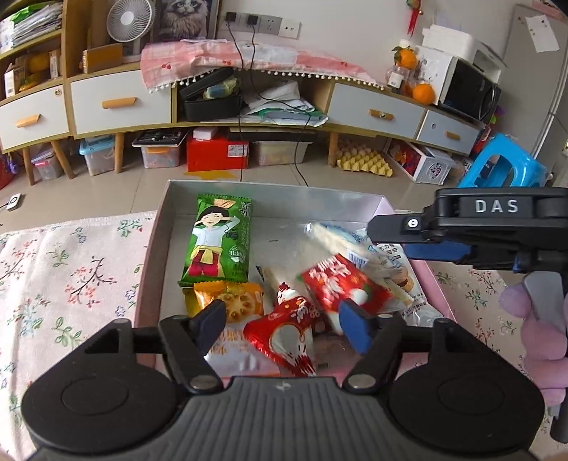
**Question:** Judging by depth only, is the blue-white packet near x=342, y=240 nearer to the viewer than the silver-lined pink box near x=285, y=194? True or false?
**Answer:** true

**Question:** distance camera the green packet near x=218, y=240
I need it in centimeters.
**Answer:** about 20.1 centimeters

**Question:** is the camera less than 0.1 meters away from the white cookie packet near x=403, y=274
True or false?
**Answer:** false

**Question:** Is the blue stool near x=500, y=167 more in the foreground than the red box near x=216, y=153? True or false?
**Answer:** false

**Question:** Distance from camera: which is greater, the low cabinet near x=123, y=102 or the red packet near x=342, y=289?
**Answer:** the low cabinet

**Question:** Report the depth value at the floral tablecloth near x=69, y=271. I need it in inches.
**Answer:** about 7.6 inches

